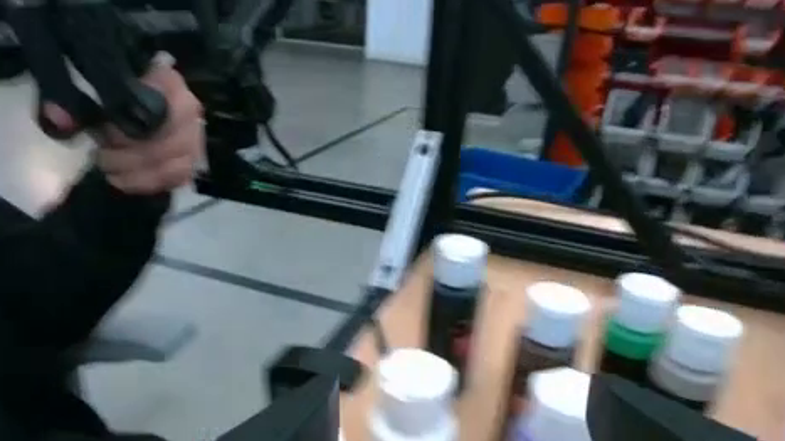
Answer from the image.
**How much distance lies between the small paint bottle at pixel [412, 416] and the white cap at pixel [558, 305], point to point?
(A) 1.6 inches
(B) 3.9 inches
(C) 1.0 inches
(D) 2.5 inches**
B

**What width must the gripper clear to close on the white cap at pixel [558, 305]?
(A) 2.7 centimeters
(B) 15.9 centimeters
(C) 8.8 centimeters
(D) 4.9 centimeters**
A

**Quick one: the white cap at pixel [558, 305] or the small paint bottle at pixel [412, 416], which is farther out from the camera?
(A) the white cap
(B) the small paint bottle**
A

